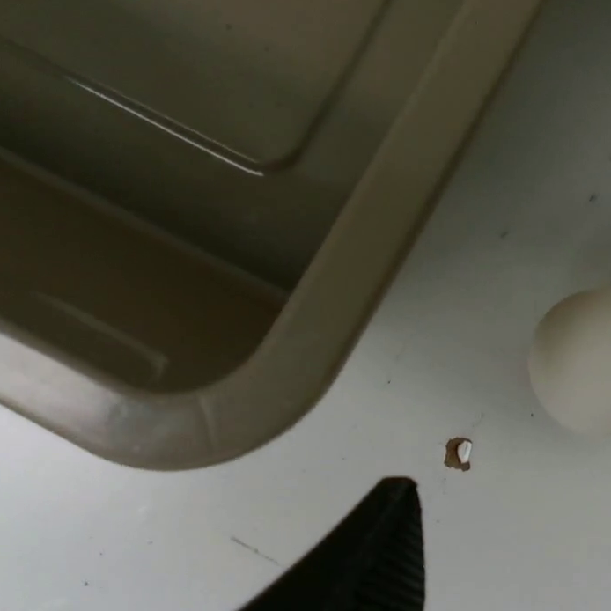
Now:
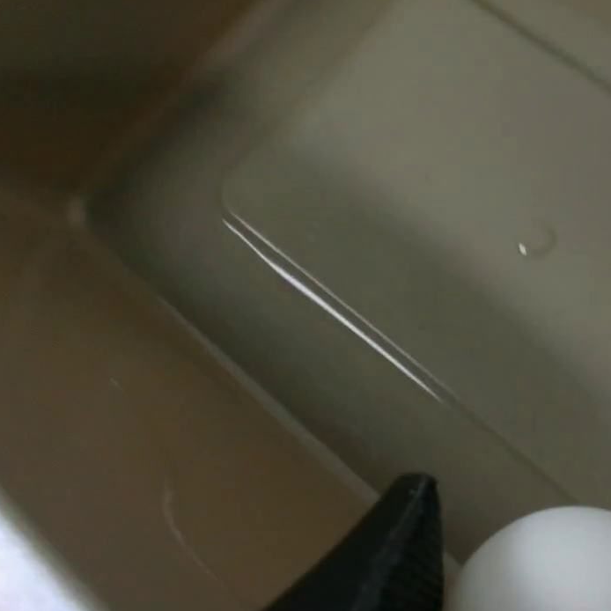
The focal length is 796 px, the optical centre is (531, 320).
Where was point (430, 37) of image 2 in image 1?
out of view
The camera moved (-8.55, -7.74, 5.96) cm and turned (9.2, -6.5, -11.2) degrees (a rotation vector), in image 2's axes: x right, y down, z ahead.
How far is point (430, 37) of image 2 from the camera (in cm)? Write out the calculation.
In image 1: out of view, so can't triangulate
Estimated depth: about 23.1 cm
